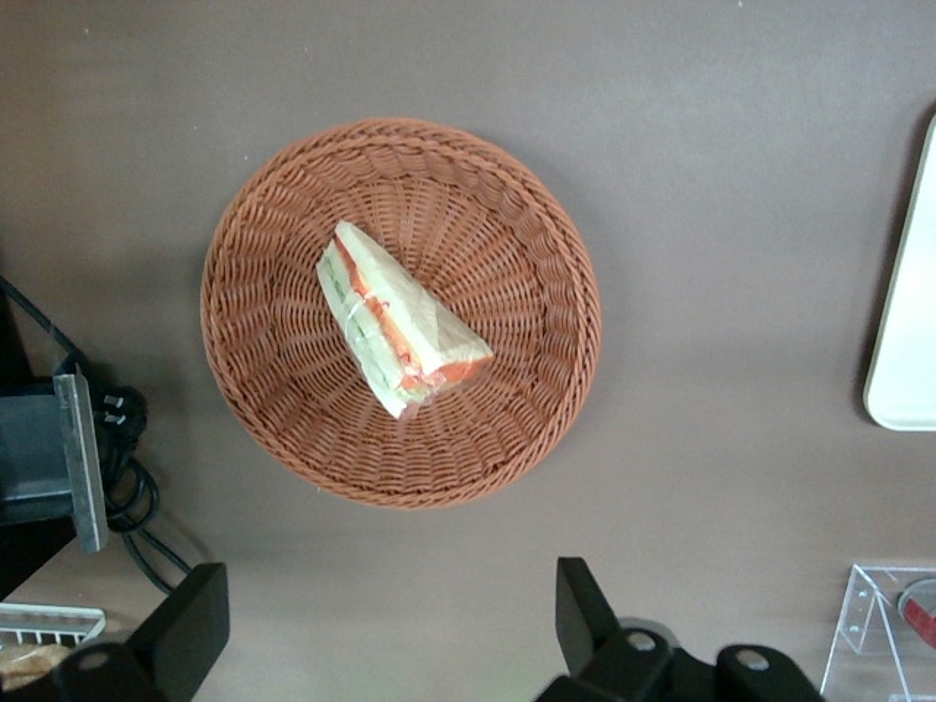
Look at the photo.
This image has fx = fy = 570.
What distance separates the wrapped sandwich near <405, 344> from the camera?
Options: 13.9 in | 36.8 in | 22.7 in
13.9 in

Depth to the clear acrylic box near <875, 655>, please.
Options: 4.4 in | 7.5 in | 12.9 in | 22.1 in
22.1 in

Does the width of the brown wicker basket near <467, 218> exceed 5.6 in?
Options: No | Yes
Yes

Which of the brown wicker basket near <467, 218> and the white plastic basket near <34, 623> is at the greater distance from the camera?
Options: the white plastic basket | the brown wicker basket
the white plastic basket

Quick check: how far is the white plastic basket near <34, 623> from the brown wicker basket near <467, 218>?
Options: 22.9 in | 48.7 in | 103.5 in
22.9 in

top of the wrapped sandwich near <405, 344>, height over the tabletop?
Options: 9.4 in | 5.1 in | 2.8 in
5.1 in

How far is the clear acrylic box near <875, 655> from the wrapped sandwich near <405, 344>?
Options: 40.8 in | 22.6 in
22.6 in

